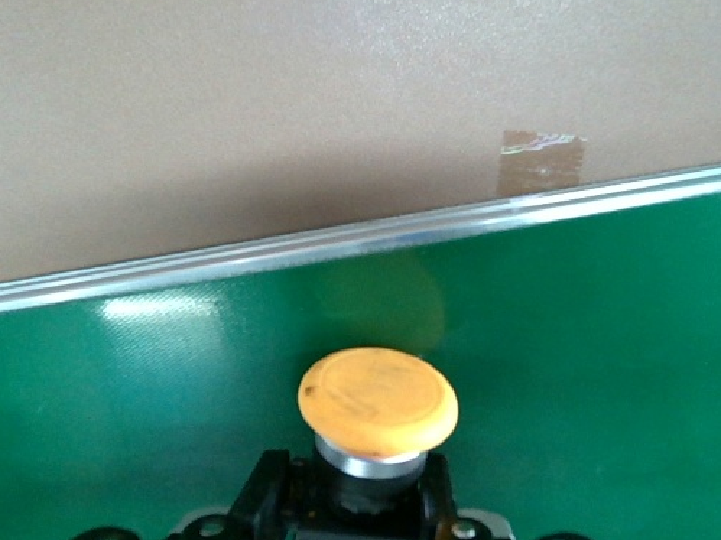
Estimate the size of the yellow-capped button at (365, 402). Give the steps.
Physical size ≈ 3.9 cm
Endpoints: (299, 402), (457, 402)
Apparent size = 457 − 299 = 158 px
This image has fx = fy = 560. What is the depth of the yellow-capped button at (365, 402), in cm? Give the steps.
Distance = focal length × physical size / apparent size = 560 × 3.9 / 158 = 13.8 cm
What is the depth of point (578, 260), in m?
0.147
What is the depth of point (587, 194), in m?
0.144
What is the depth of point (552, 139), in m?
0.198
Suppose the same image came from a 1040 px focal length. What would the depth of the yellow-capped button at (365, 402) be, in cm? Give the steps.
Distance = focal length × physical size / apparent size = 1040 × 3.9 / 158 = 25.7 cm
